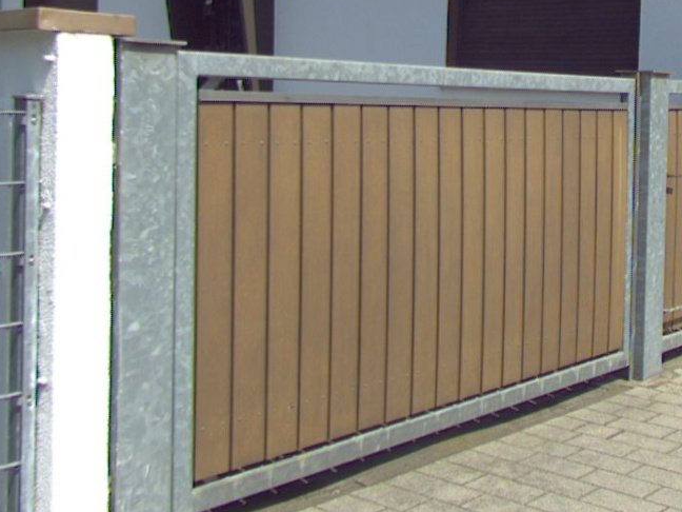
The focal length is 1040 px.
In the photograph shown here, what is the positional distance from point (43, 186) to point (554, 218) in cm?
264

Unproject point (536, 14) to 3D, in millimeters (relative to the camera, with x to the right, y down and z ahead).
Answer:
(1509, -1788, 7820)

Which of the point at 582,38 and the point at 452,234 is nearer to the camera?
the point at 452,234

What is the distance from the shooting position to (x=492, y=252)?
15.4 feet

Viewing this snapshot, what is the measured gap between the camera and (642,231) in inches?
220

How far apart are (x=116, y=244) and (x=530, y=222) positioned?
2241mm

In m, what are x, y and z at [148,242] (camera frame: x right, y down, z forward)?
(-0.59, -0.05, 3.34)

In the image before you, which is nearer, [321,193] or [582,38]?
[321,193]

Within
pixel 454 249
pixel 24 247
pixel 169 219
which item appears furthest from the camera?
pixel 454 249

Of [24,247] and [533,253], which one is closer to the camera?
[24,247]

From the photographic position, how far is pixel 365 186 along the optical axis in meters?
4.11

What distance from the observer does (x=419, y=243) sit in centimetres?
433

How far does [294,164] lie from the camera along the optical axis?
386 cm

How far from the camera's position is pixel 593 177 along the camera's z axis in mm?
5244

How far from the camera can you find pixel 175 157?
3407 mm

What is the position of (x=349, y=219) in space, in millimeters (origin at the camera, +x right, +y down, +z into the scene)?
(41, -137, 4063)

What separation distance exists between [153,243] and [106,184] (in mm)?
232

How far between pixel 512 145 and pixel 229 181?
161cm

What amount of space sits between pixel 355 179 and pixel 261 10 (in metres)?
5.99

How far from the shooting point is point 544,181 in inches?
195

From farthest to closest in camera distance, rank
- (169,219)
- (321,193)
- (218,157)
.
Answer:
(321,193)
(218,157)
(169,219)

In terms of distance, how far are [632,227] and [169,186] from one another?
301 centimetres

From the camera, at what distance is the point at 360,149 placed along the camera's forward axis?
13.4 ft
